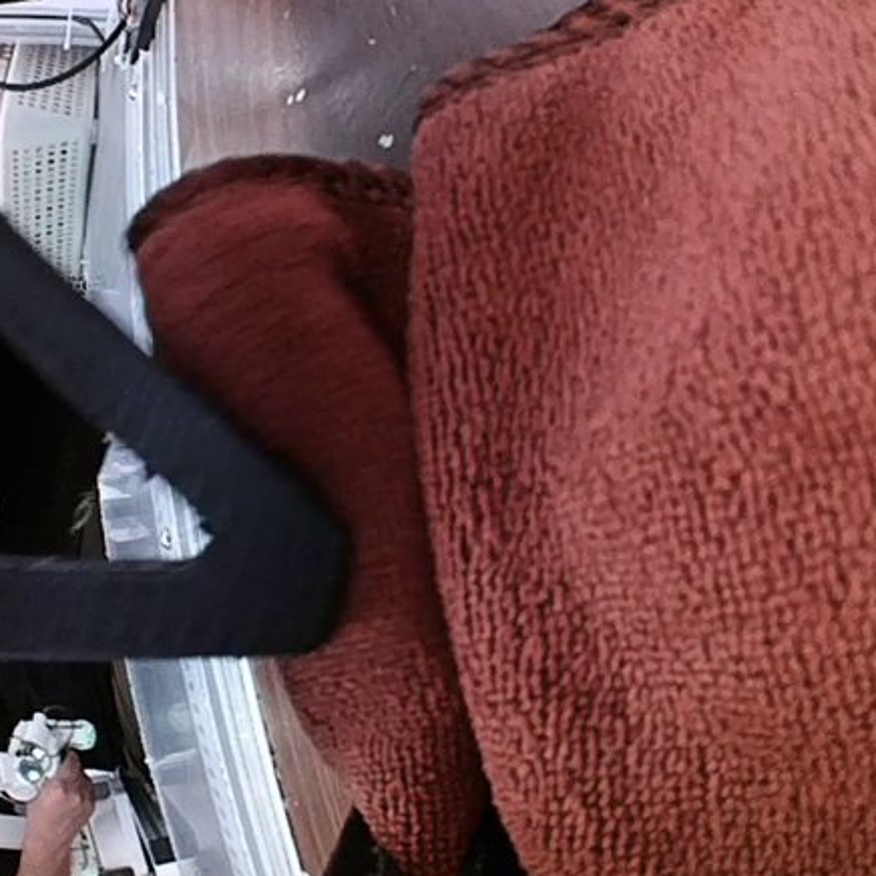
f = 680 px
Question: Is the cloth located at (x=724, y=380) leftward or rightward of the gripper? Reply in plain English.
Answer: To grasp the cloth located at (x=724, y=380), the jaws have to slide right.

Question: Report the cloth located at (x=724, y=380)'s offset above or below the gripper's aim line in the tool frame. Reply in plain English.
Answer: Relative to where the jaws point in the wrist view, the cloth located at (x=724, y=380) is 7.0 cm up.

